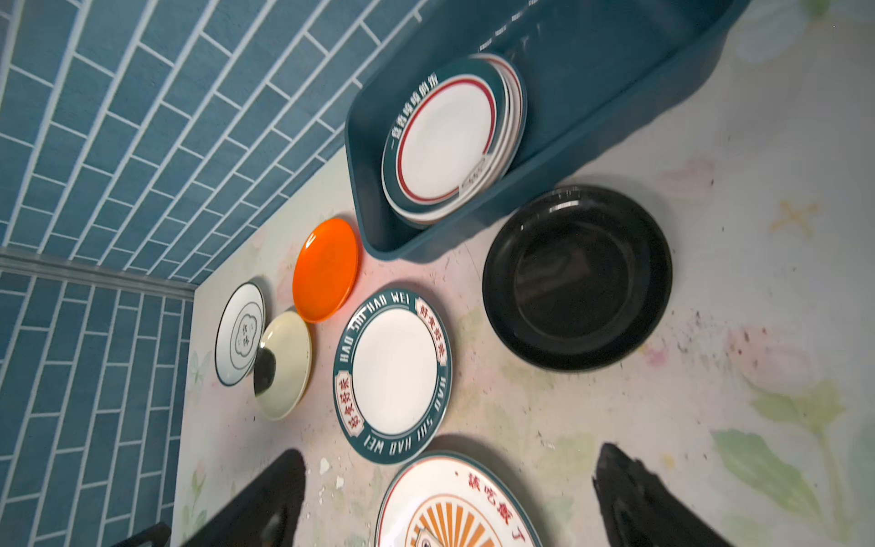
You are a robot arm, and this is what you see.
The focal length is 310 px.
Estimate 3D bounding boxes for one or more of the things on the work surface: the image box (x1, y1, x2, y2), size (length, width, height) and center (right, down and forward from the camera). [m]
1. black plate: [483, 186, 672, 371], [0.146, 0.141, 0.019], [0.113, 0.004, 0.266] m

